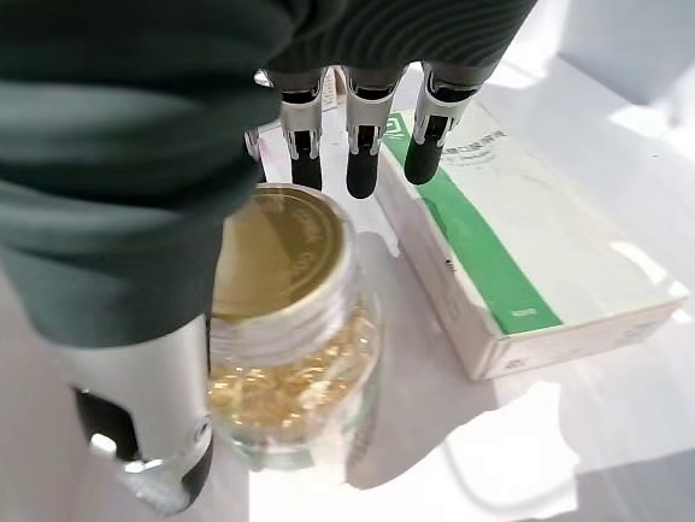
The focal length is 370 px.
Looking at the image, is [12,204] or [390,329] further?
[390,329]

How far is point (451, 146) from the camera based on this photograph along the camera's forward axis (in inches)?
8.86

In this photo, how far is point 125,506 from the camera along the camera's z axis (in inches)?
5.54

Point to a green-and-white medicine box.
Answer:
(505,235)

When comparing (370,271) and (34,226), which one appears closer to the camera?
(34,226)

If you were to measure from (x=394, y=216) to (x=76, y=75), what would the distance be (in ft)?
0.626

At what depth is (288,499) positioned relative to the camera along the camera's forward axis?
5.36 inches

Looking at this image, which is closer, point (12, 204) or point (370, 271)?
point (12, 204)

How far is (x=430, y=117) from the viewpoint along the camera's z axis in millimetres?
126

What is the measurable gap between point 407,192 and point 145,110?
166 mm

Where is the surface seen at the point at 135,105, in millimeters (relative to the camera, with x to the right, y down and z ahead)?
(-25, -18, 43)

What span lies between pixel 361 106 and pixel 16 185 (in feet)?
0.333

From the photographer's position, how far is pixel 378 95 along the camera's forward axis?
0.122 m

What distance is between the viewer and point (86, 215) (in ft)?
0.152

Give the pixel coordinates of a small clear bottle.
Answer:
[288, 344]

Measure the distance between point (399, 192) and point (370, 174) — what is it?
6.3 cm

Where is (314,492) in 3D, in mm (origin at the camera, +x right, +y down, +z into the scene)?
(-12, 87, 137)

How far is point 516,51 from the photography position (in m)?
0.386

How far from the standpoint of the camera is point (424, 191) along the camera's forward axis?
197 mm
